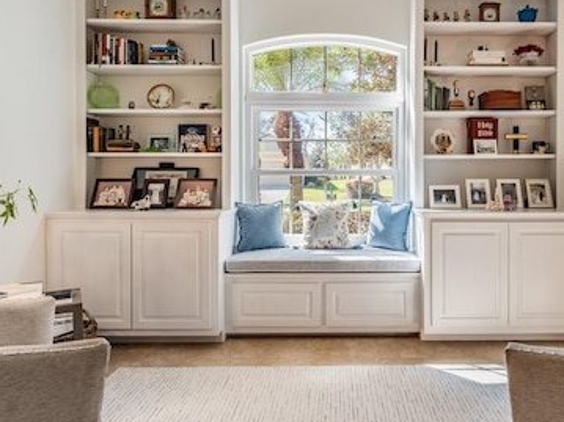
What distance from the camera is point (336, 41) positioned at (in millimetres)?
4182

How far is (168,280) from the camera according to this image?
3.68 m

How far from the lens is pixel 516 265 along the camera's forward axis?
3.41m

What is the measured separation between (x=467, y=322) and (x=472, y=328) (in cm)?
5

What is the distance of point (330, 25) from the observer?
4091 millimetres

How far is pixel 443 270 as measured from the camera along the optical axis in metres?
3.49

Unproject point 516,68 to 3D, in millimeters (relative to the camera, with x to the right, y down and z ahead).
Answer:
(1771, -1081, 3728)

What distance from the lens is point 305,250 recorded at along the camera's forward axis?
404 centimetres

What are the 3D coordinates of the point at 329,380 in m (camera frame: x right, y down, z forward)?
(0.27, 0.93, 2.92)

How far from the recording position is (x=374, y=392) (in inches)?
107

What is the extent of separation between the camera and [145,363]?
3.40 metres

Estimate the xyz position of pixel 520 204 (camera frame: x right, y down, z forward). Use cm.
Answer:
(185, -5, 385)

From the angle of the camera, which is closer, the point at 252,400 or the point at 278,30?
the point at 252,400

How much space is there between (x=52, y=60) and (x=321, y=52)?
195 centimetres

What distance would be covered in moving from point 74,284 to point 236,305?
1069 millimetres

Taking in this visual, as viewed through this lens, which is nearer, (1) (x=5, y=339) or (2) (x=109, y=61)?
(1) (x=5, y=339)

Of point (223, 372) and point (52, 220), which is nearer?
point (223, 372)

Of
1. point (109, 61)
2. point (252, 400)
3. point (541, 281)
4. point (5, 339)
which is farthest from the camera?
point (109, 61)

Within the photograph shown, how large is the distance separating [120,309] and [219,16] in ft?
7.50

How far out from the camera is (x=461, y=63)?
13.2 ft

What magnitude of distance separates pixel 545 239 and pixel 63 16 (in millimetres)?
3690

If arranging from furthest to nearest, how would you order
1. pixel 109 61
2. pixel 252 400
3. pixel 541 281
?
pixel 109 61
pixel 541 281
pixel 252 400

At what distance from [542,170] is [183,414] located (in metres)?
3.17
